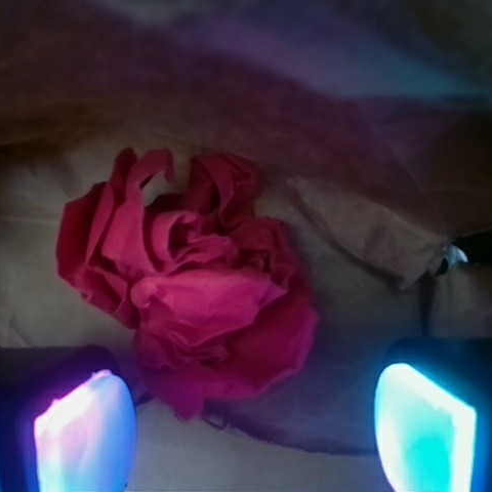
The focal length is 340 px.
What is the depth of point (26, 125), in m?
0.081
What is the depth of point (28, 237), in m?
0.104
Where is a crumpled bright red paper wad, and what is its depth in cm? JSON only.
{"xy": [194, 283], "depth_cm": 6.4}
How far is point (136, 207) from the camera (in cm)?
6.3
